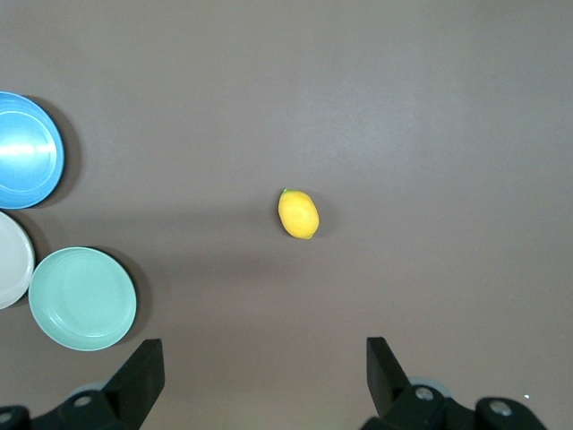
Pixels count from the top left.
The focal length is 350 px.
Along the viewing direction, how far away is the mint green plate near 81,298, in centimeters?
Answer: 64.6 cm
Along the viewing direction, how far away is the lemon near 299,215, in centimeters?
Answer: 55.2 cm
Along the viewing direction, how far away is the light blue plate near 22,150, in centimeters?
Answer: 60.2 cm
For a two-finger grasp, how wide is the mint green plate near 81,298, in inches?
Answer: 7.9 in
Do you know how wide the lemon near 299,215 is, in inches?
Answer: 2.7 in
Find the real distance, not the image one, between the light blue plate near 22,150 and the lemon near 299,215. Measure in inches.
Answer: 19.7 in
